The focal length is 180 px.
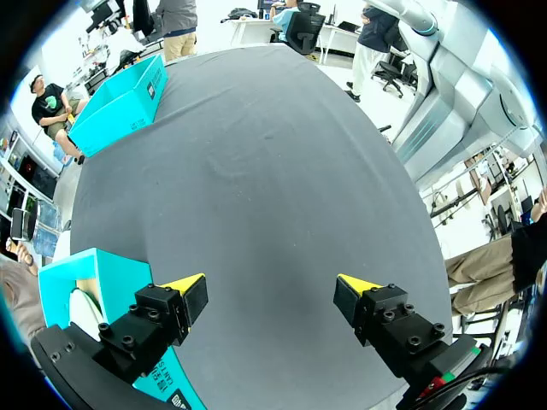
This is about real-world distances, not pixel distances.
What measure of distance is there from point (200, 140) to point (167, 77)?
50.4 cm

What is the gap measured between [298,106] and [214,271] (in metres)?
0.470

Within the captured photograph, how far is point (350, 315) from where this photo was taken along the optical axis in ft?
0.259

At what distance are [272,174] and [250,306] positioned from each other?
248 millimetres

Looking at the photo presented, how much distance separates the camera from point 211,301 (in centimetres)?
25.8

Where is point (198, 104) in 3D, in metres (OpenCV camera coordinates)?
(-0.219, -0.313, 0.442)

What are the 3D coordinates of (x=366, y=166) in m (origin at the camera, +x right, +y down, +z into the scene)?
(0.227, -0.105, 0.387)

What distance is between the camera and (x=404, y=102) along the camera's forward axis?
208.2cm

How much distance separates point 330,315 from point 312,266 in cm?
9.7

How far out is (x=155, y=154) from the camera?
36.4cm

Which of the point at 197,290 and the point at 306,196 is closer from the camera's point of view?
the point at 197,290

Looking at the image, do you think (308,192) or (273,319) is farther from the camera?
(308,192)

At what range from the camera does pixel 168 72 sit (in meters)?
0.558

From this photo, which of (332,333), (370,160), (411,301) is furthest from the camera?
(370,160)

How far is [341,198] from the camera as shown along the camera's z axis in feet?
1.138

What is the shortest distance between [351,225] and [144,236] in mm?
407

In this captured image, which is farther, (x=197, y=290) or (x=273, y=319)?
(x=273, y=319)

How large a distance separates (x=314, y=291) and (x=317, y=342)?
9.7cm

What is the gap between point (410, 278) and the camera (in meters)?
0.288

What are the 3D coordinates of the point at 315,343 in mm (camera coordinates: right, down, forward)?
(74, 230, 239)

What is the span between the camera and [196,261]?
282 millimetres

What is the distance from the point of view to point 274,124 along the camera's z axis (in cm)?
41.6

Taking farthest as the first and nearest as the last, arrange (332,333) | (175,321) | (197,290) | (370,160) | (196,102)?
(196,102)
(370,160)
(332,333)
(197,290)
(175,321)
